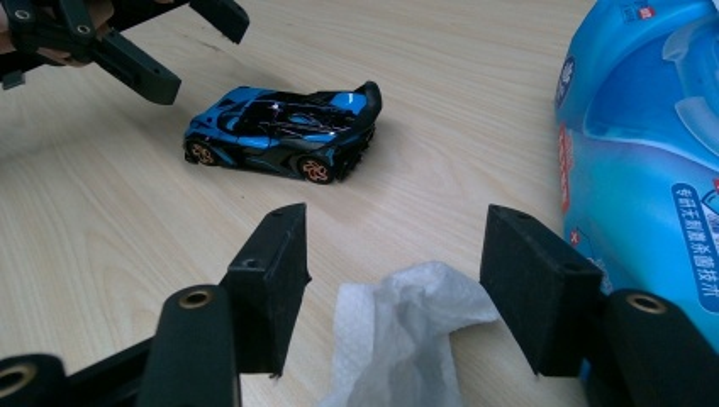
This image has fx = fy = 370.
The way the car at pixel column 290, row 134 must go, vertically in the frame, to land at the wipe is down.
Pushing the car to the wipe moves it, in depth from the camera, closer
